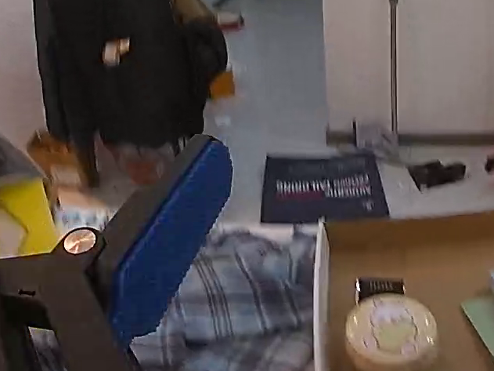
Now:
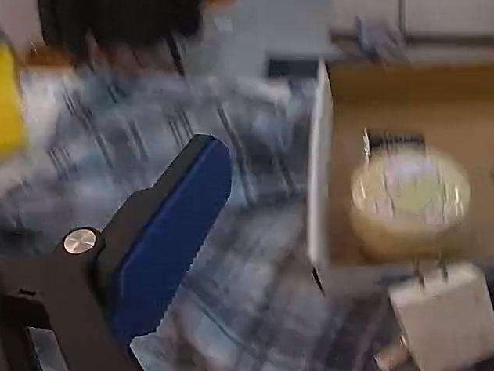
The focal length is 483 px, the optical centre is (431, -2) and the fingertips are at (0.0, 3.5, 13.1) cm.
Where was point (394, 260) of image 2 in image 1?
out of view
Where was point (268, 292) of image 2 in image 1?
out of view
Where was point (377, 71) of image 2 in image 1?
[365, 222]
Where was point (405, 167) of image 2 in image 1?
[387, 313]
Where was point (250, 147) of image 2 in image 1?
[263, 284]
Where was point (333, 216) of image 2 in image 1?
[332, 347]
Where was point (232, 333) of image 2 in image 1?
out of view
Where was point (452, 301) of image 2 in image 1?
out of view
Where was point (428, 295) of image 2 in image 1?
out of view
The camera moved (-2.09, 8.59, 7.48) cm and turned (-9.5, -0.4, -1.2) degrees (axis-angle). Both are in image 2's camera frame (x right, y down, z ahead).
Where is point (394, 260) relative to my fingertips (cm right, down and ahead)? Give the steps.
Same point in image 1: out of view, so can't triangulate
Depth by eye ≈ 24.1 cm
Right of the camera ≈ -2.0 cm
Down from the camera ≈ 14.7 cm
From the fingertips = (right, down, depth) - fingertips = (-2.0, 14.7, 24.1) - (0.0, 3.5, 13.1) = (-2.0, 11.2, 11.0) cm
Would closing now pinch that exact spot? no
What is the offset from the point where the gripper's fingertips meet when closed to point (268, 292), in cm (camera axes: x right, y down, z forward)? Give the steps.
Same point in image 1: out of view, so can't triangulate
Depth by eye ≈ 23.3 cm
Right of the camera ≈ -9.6 cm
Down from the camera ≈ 17.3 cm
From the fingertips = (right, down, depth) - fingertips = (-9.6, 17.3, 23.3) - (0.0, 3.5, 13.1) = (-9.6, 13.8, 10.2) cm
Would closing now pinch that exact spot? no
